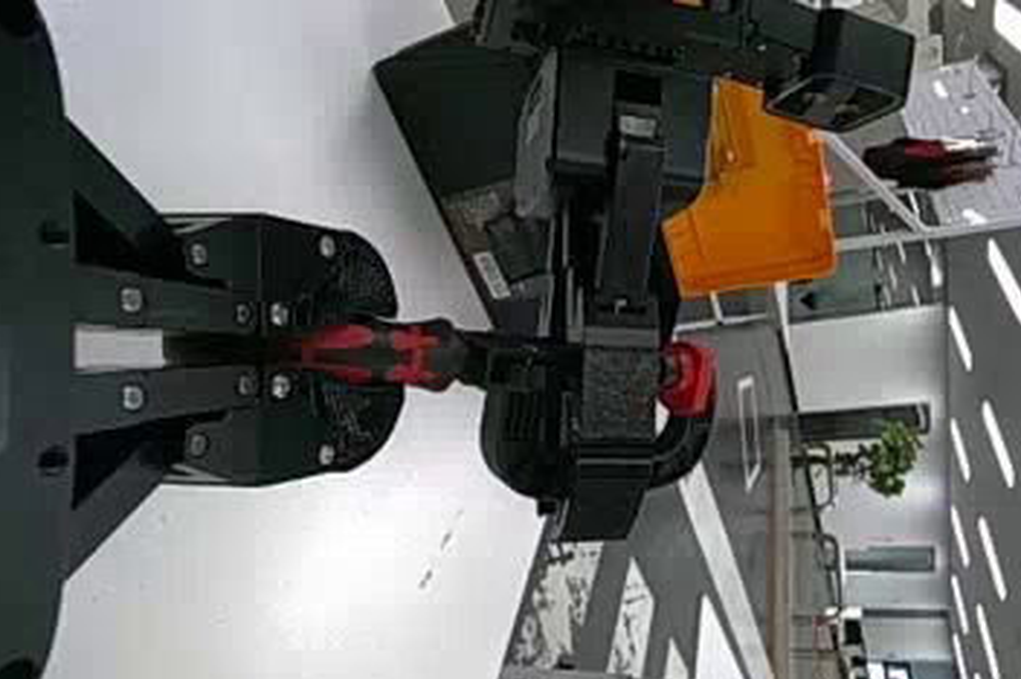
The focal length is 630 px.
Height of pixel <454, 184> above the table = 30 millimetres
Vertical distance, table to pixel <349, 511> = 0 millimetres
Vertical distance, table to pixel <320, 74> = 0 millimetres
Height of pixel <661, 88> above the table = 271 millimetres
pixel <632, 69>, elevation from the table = 264 millimetres
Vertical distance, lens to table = 325 millimetres
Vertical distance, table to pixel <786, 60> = 315 millimetres
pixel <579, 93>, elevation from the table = 248 millimetres
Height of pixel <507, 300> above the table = 29 millimetres
